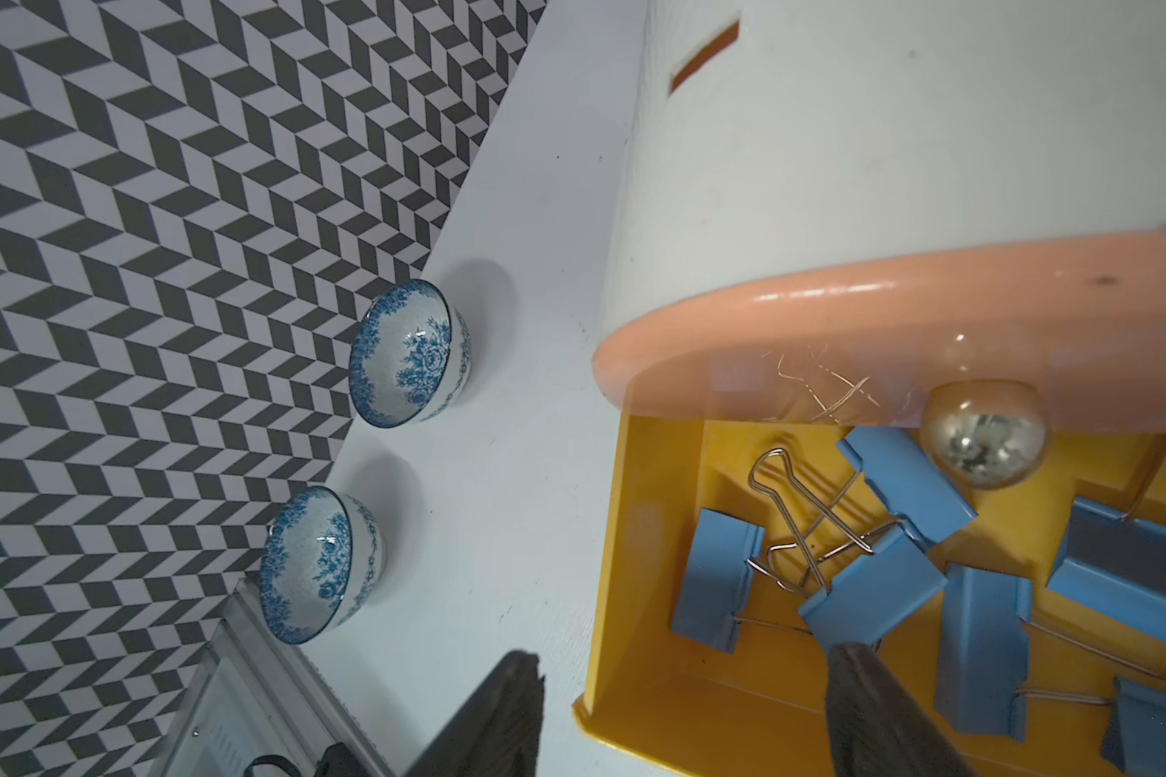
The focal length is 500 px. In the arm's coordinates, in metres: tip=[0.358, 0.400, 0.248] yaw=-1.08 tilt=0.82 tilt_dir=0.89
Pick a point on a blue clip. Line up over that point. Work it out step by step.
Blue clip: pixel (727, 541)
Where the gripper would land: (778, 589)
Gap right in the picture ≈ -0.020 m
Gap up in the picture ≈ 0.018 m
Picture right, in the arm's axes = (cos(yaw), sin(yaw)) = (cos(-1.08), sin(-1.08)) = (0.471, -0.882)
Picture up, in the arm's axes = (-sin(yaw), cos(yaw)) = (0.882, 0.471)
Move = gap right · picture right + gap up · picture up = -0.020 · (0.471, -0.882) + 0.018 · (0.882, 0.471) = (0.006, 0.026) m
Goal = tip + move = (0.358, 0.400) + (0.006, 0.026) = (0.364, 0.426) m
Length of the move = √(0.006² + 0.026²) = 0.027 m
Already lined up (within 0.02 m)? 0.027 ≥ 0.02, so no
